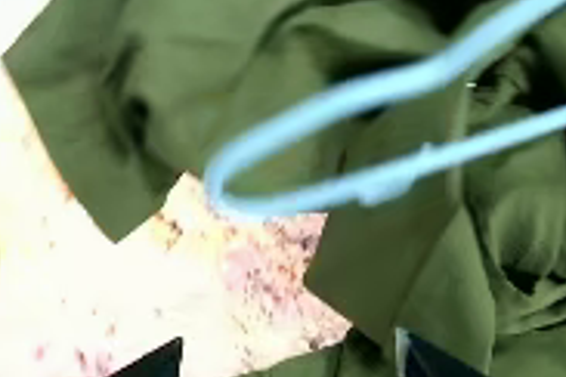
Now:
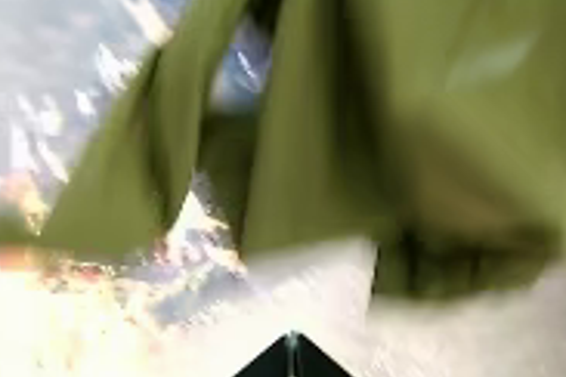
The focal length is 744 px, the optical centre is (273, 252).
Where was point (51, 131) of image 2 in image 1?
out of view
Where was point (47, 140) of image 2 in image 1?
out of view
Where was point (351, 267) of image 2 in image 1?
out of view
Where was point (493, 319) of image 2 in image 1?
out of view
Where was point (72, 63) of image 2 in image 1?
out of view
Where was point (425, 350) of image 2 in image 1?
out of view
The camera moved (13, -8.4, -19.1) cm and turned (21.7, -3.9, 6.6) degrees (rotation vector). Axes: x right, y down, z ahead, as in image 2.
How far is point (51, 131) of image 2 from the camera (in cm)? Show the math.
In image 1: out of view, so can't triangulate
Estimated depth ≈ 61.9 cm
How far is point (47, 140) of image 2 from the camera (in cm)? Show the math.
In image 1: out of view, so can't triangulate
Estimated depth ≈ 61.5 cm
